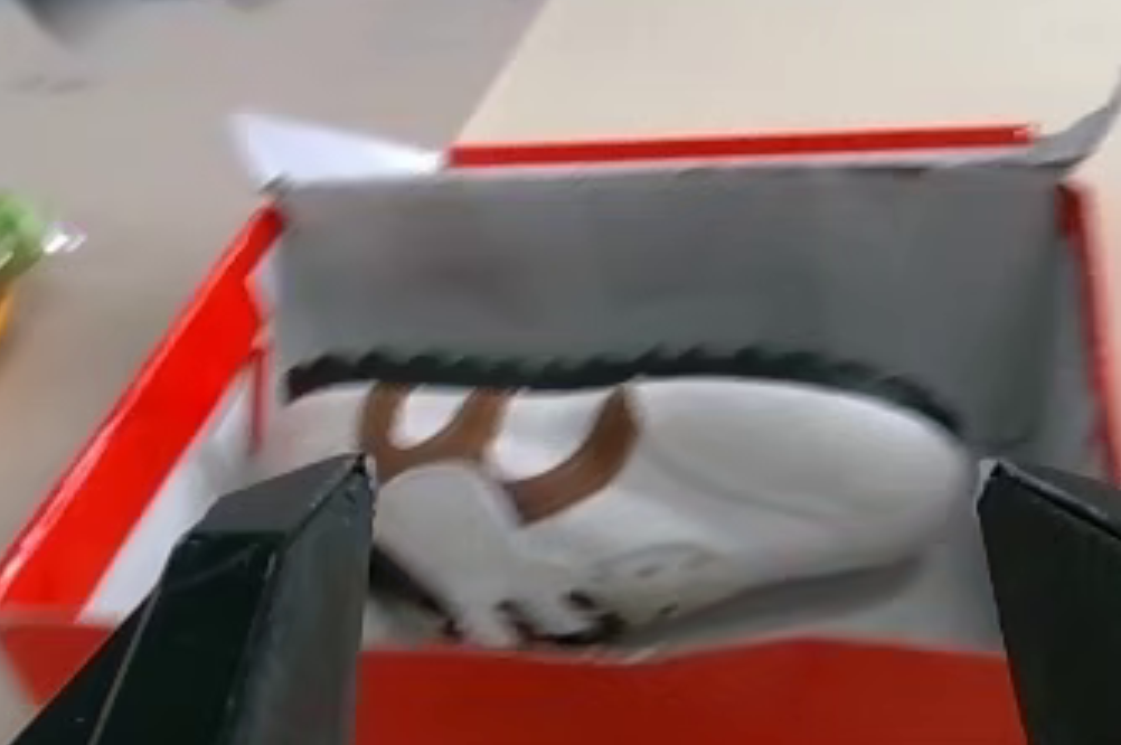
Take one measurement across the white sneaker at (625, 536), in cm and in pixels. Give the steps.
Physical size: about 5.5 cm
Opposite edges: (622, 385), (627, 630)
Size in the image = sqrt((627 - 622)^2 + (630 - 385)^2) = 245 px
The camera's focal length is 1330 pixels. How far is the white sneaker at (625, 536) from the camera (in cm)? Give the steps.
Distance from the camera = focal length * physical size / size in the image = 1330 * 5.5 / 245 = 29.9 cm
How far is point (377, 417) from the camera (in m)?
0.294
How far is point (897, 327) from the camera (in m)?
0.324
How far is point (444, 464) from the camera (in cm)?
28.4
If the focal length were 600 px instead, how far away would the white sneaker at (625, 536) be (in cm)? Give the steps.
Distance from the camera = focal length * physical size / size in the image = 600 * 5.5 / 245 = 13.5 cm
